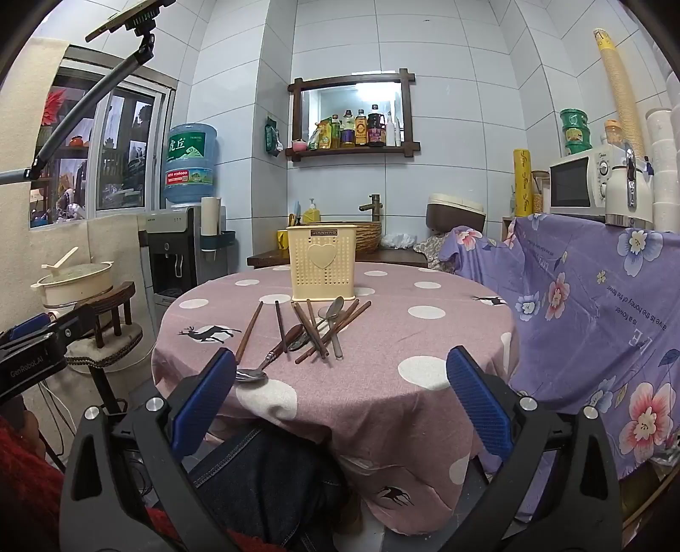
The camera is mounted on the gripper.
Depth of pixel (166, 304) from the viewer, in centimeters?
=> 104.8 centimeters
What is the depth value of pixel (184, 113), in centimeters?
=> 111.2 centimeters
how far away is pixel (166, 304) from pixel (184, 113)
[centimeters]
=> 109.7 centimeters
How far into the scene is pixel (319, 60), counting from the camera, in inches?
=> 49.9 inches
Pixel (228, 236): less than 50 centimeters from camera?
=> No
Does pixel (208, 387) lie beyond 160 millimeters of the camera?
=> No
